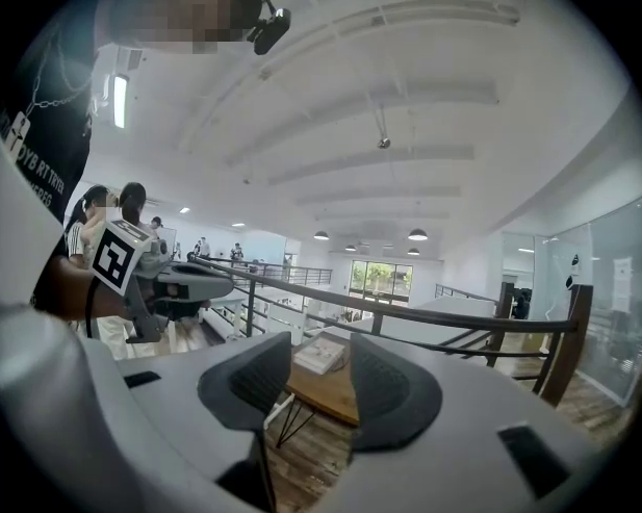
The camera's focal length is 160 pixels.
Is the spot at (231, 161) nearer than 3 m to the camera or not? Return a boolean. false
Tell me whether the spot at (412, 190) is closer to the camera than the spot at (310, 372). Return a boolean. false
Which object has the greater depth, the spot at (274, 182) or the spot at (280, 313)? the spot at (274, 182)
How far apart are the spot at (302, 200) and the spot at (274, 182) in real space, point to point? 1.43 m
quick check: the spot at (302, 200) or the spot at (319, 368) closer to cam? the spot at (319, 368)
